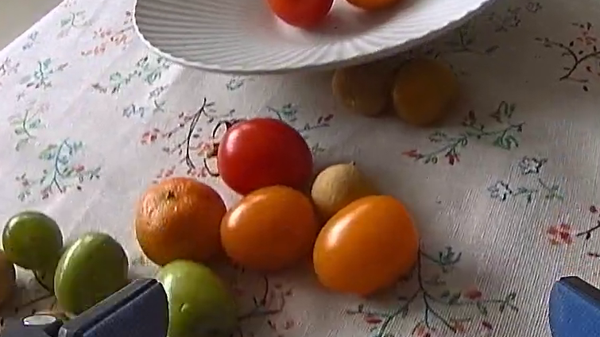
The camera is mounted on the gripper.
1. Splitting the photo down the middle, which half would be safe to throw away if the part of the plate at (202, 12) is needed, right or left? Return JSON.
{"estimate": "right"}
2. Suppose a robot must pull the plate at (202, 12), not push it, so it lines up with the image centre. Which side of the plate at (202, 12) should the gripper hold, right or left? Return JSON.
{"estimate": "right"}
